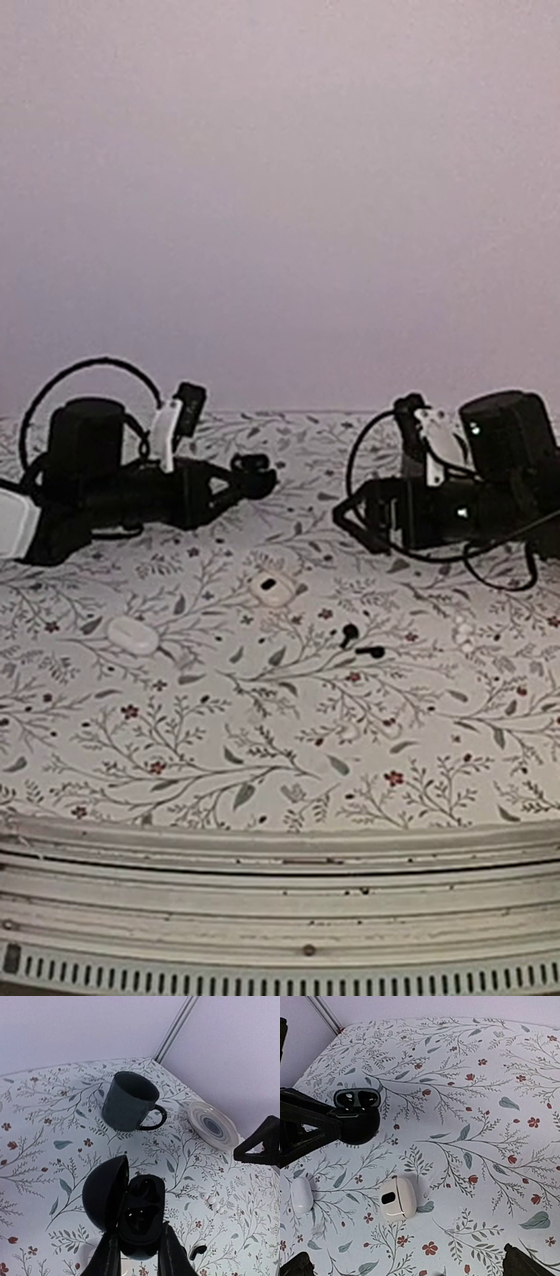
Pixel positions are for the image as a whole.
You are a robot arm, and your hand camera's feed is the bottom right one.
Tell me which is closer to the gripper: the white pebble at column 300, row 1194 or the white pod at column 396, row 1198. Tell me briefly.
It would be the white pod.
